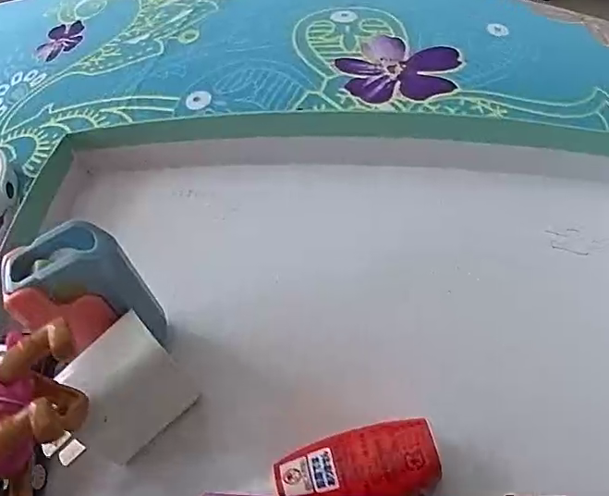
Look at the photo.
Of pixel 584,474 and pixel 468,352, which lies nearer to the camera?
Answer:
pixel 584,474
So how far away from us is pixel 517,240 in this picture, in cm? Number only.
Answer:
22.5
So how far away from us is pixel 91,70 in this picture, in cm? Number only.
Answer:
34.2
